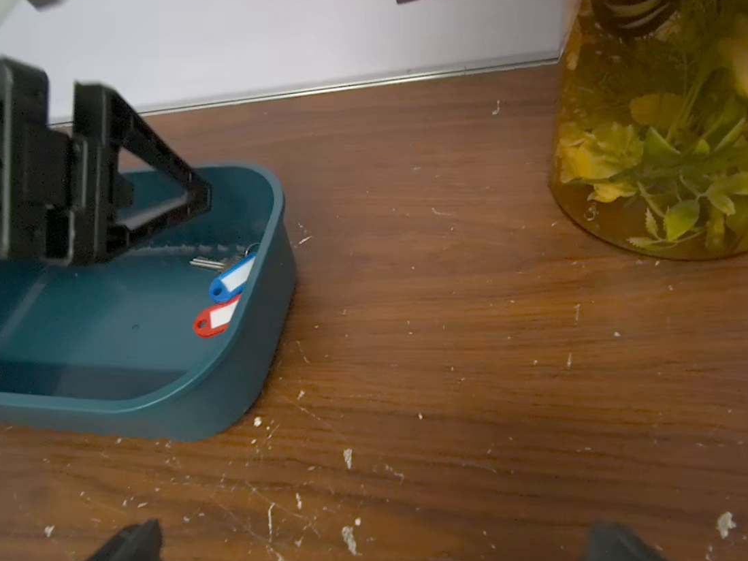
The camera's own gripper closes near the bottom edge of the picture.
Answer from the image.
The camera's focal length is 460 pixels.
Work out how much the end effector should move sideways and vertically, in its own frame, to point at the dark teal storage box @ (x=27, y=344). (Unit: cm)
left by 24.4 centimetres, down by 9.8 centimetres
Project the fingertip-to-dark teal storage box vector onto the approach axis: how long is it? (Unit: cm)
about 22.3 centimetres
